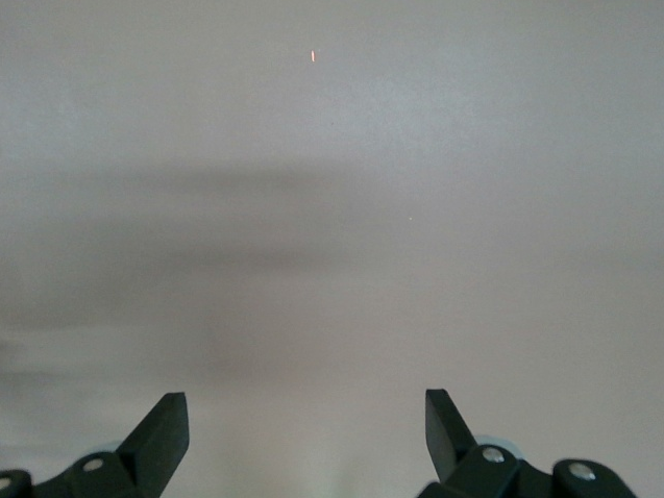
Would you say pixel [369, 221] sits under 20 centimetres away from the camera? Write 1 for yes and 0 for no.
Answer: 0
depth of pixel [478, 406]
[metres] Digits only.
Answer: 0.599
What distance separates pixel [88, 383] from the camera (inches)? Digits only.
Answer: 23.4
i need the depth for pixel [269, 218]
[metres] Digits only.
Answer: 0.529
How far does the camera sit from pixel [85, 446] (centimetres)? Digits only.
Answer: 62.3
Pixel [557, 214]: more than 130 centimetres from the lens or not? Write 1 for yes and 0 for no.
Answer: 0
